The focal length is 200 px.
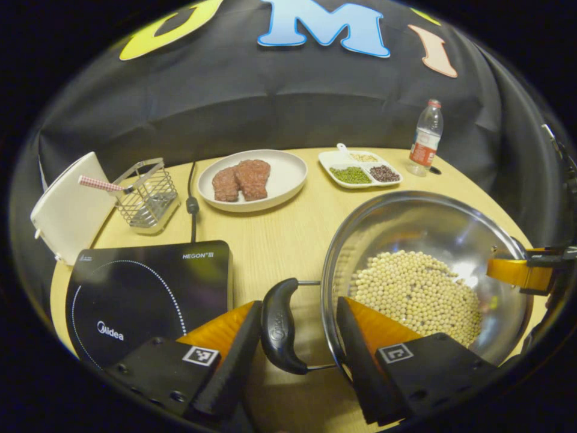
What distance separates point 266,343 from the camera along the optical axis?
0.098 m

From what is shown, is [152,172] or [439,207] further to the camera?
[152,172]

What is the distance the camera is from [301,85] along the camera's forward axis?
380 millimetres

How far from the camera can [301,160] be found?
392mm

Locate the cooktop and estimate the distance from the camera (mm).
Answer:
[151, 288], 143 mm

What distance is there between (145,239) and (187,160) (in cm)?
31.7

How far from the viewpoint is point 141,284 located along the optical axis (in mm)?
145

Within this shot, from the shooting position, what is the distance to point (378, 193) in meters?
0.343

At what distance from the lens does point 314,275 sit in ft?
0.729

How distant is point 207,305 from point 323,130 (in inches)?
20.50

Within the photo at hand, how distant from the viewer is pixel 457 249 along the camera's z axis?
187 mm

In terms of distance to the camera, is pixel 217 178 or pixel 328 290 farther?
pixel 217 178

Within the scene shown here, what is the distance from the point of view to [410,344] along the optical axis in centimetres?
5.9

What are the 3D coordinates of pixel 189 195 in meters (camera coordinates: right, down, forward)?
(-0.184, -0.044, 0.323)

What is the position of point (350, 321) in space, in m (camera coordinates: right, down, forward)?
(0.039, 0.077, 0.103)

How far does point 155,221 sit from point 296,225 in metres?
0.238

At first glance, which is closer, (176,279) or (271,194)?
(176,279)

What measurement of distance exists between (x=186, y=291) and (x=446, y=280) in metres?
0.303
